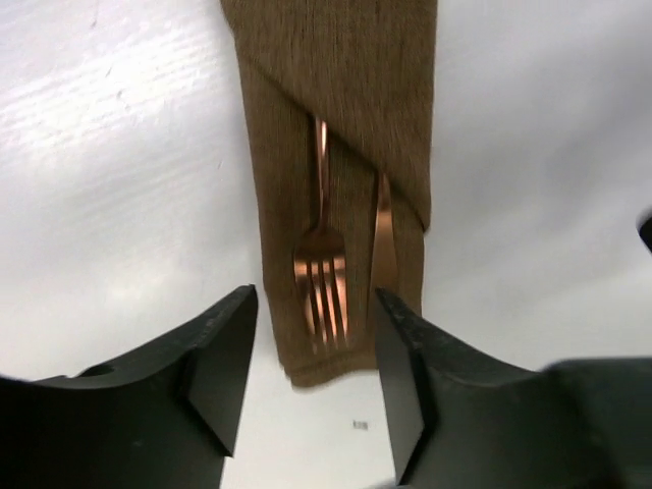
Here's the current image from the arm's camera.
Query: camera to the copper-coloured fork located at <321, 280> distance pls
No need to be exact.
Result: 20 centimetres
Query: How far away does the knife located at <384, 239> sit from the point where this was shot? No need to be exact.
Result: 20 centimetres
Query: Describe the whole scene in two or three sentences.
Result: A brown fabric piece lies on a pale, shiny surface, with a copper-coloured fork and knife set on it. Part of the fabric is folded over the ends of the handles. Two dark gripper fingers reach in from the bottom of the view.
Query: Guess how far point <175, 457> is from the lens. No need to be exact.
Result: 7 centimetres
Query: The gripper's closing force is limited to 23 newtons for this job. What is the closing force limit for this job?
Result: 23 newtons
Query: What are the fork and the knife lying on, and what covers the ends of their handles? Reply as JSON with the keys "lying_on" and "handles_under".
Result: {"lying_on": "brown fabric", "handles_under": "folded flap of brown fabric"}
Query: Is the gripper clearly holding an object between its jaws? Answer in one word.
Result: No
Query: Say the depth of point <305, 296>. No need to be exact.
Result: 20 centimetres
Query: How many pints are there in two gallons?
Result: There are 16 pints in two gallons.
